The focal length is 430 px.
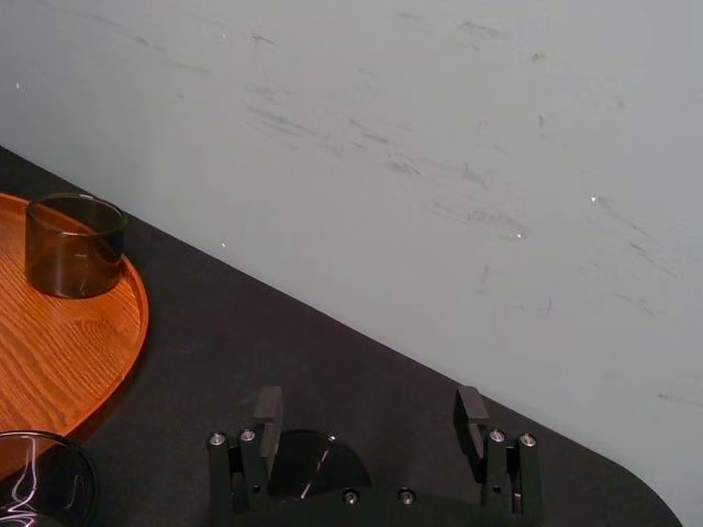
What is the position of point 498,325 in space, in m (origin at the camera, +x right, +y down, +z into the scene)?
(0.137, 0.053, 0.412)

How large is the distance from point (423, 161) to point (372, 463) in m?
0.249

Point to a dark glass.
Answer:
(312, 467)

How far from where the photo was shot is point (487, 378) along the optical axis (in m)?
0.431

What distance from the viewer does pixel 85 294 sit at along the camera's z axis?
1.101 feet

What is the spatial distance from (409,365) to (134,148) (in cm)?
36.9

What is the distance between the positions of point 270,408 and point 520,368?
0.325m

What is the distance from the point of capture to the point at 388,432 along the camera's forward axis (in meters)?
0.335

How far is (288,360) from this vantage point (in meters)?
0.365

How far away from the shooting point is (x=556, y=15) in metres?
0.315

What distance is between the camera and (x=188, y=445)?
0.266m

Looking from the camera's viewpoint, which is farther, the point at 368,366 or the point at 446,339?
the point at 446,339

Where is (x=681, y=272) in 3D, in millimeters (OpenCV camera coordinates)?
(269, 2, 352)

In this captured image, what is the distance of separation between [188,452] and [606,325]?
13.97 inches

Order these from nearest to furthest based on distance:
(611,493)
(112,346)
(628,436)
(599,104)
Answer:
(112,346) < (599,104) < (611,493) < (628,436)

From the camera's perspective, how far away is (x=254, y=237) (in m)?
0.455

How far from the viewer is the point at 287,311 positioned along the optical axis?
425mm
